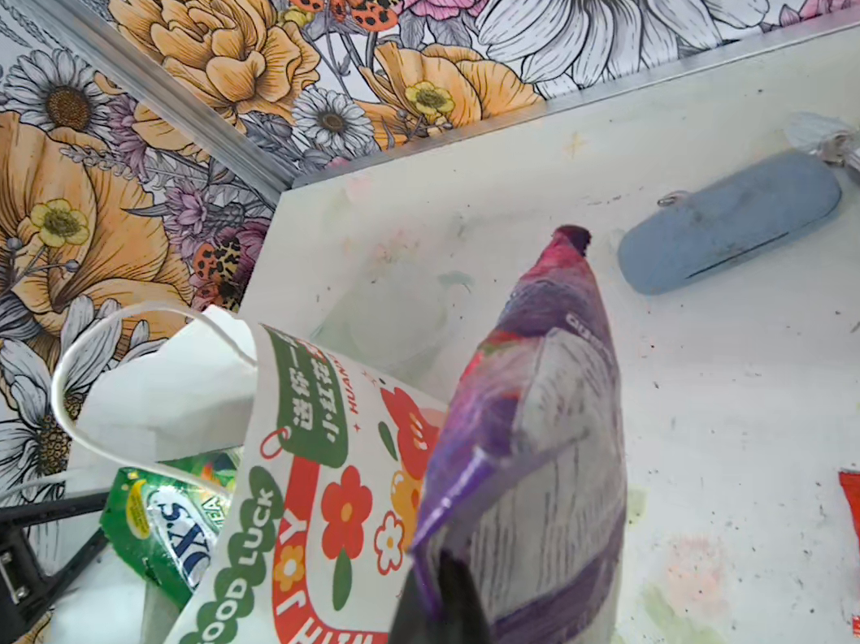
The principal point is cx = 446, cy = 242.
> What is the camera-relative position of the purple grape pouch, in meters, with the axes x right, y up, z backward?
(0.008, -0.033, -0.086)
